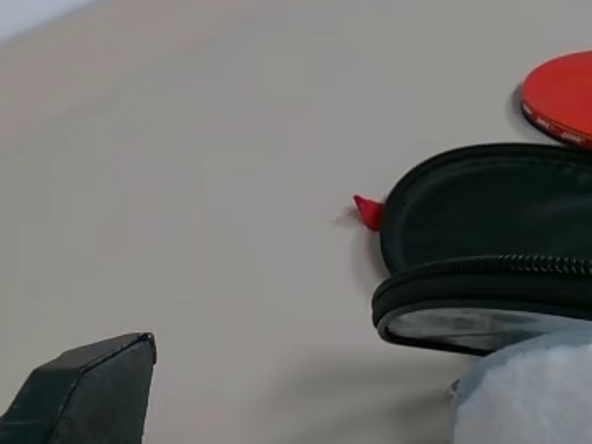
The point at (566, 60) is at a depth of 46.5 centimeters.
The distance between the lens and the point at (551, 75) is 44.8 centimeters.
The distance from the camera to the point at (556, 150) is 36.1 centimeters.
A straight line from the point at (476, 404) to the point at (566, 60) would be 36.5 centimeters long.
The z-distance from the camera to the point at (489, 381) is 17.0 centimeters.
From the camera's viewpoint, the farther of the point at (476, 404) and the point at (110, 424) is the point at (476, 404).
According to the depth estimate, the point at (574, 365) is 16.0 centimeters from the camera.
